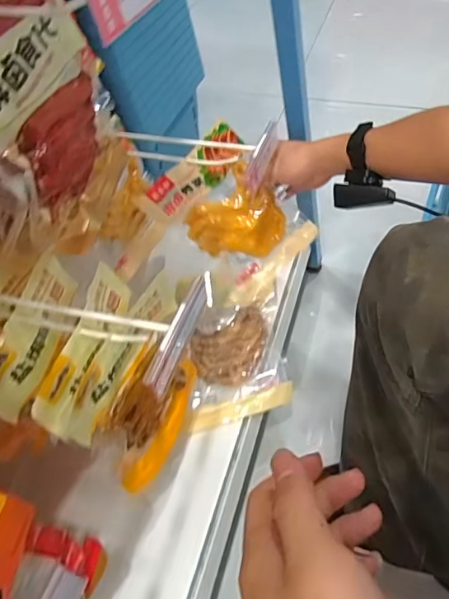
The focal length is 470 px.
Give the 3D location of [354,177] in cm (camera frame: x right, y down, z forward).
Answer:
(14.9, -14.0, 51.7)

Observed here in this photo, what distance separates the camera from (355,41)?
193.2 centimetres

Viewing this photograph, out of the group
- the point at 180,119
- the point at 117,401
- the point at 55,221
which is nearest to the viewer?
the point at 55,221

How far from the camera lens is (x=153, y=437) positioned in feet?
2.047

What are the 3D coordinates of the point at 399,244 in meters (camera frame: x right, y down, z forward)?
(0.145, -0.045, 0.376)

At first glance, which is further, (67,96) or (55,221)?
(55,221)

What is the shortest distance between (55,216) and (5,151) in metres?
0.083

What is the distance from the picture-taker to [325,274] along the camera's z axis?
0.959m

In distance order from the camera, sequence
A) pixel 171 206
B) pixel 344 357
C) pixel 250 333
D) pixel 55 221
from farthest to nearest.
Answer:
pixel 344 357 > pixel 250 333 > pixel 171 206 > pixel 55 221

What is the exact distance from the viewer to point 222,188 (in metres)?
0.654

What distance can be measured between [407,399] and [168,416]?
316mm

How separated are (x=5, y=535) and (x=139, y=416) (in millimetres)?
138

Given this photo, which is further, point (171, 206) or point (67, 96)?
point (171, 206)

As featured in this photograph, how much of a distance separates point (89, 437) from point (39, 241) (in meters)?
0.185

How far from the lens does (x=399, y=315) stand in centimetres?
36.4

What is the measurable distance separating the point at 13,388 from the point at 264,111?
3.444 ft

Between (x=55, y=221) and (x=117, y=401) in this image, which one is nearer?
(x=55, y=221)

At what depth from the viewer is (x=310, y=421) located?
84.2 cm

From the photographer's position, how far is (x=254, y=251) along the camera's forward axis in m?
0.696

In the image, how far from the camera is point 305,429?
2.749ft

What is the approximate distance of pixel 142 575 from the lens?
0.687 m

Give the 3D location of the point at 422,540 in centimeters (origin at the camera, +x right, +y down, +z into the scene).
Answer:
(21.7, 24.5, 56.5)

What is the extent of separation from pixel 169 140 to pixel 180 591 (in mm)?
524
